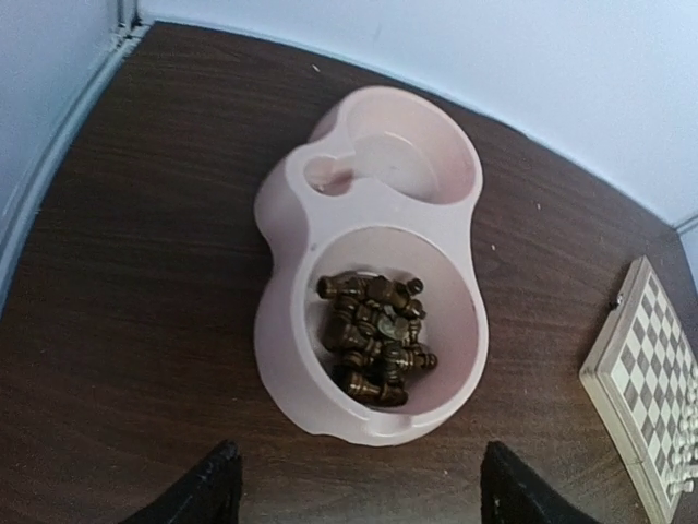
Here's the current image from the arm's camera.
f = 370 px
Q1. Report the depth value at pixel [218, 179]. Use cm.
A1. 26.6 cm

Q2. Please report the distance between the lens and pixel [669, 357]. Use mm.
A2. 390 mm

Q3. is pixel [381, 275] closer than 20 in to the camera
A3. Yep

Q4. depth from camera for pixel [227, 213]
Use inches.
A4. 10.2 in

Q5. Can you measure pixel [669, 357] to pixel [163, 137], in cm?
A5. 66.5 cm

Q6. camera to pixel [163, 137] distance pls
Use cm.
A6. 26.1 cm

